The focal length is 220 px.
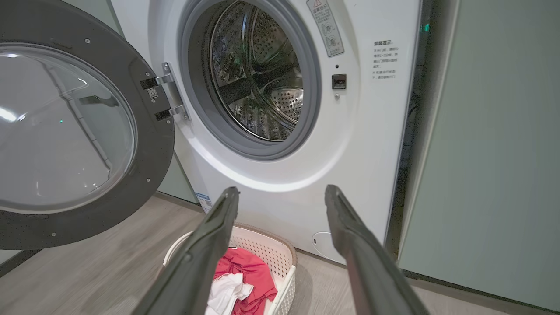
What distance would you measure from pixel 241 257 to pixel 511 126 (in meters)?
0.584

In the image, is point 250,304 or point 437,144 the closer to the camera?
point 437,144

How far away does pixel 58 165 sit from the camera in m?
0.398

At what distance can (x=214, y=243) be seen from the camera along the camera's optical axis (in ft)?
0.241

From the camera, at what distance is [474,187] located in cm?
30.5

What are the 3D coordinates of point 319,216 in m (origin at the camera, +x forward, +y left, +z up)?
(0.494, -0.093, -0.133)

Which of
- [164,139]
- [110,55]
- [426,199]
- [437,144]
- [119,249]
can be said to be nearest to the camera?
[437,144]

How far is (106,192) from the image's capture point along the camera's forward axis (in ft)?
1.484

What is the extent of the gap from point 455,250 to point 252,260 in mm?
443

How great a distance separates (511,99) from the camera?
23.5cm

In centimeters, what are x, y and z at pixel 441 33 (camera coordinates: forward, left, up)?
(24.2, -19.2, 14.8)

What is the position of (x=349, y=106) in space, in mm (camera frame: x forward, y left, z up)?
(342, -114, 83)

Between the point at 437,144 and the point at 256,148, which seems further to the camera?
the point at 256,148

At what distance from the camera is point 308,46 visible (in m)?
0.322

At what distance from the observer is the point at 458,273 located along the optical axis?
0.402 metres

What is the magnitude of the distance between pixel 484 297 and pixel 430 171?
400mm

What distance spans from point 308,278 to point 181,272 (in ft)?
1.916

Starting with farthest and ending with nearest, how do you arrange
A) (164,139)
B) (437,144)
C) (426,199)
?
(164,139) → (426,199) → (437,144)

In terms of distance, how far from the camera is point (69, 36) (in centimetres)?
33.8

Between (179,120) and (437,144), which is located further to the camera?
(179,120)

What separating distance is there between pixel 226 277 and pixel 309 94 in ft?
1.528

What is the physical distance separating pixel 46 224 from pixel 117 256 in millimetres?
431

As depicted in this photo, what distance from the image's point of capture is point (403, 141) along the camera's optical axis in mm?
351
